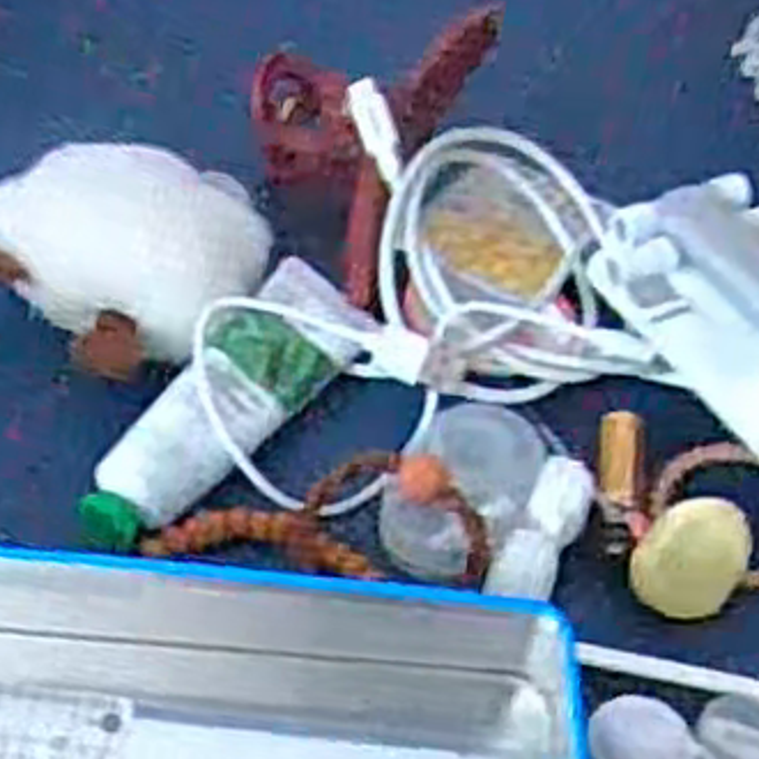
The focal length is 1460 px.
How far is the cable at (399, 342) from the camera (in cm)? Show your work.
Edge pixels: (191, 362), (607, 227)
Real size: about 13.2 cm
Apparent size = sqrt((607 - 191)^2 + (362 - 227)^2) = 437 px
Depth = focal length * real size / apparent size = 1460 * 13.2 / 437 = 44.1 cm
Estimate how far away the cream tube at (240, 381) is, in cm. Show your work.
Edge pixels: (335, 286), (84, 539)
Real size: about 10.4 cm
Apparent size = sqrt((335 - 84)^2 + (539 - 286)^2) = 356 px
Depth = focal length * real size / apparent size = 1460 * 10.4 / 356 = 42.7 cm
